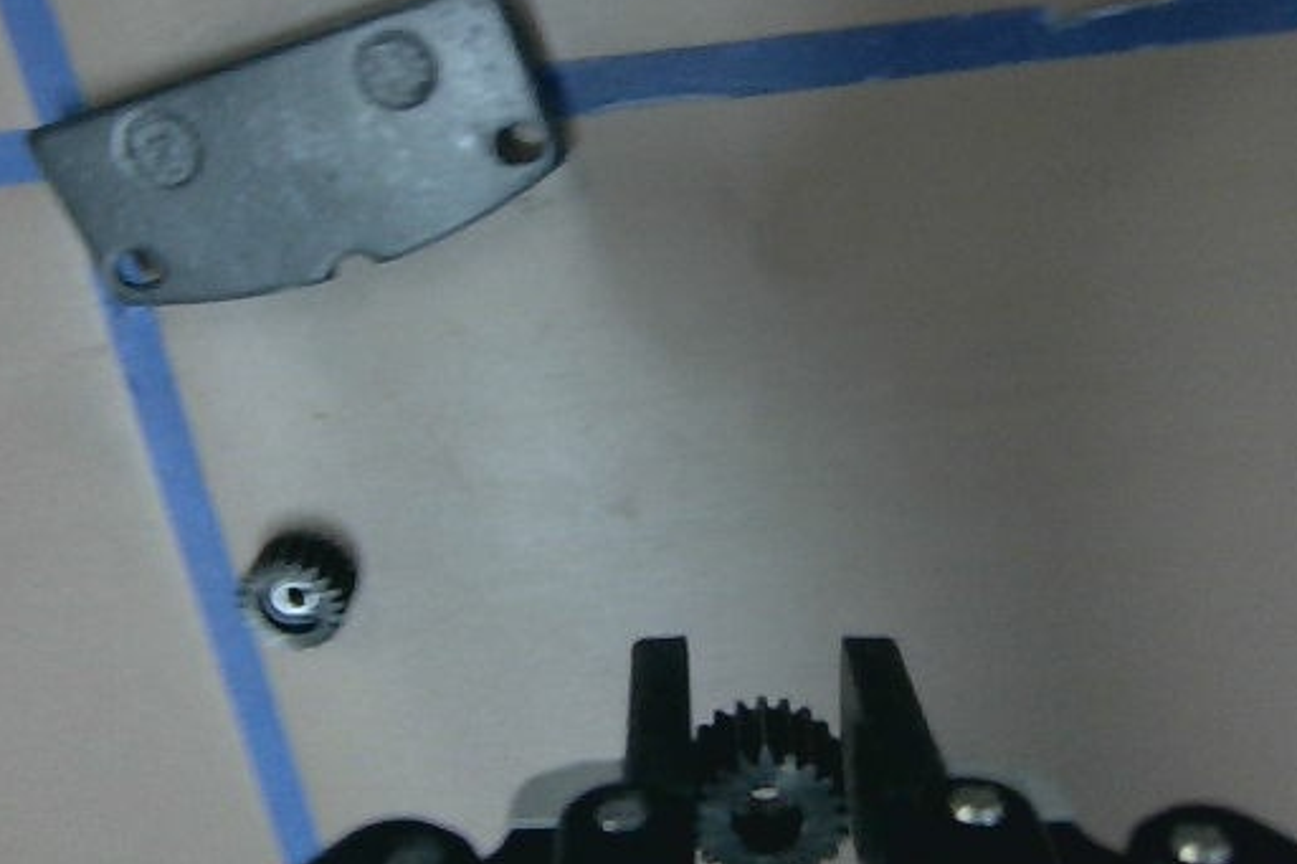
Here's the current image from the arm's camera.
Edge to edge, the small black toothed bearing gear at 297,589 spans 20 millimeters.
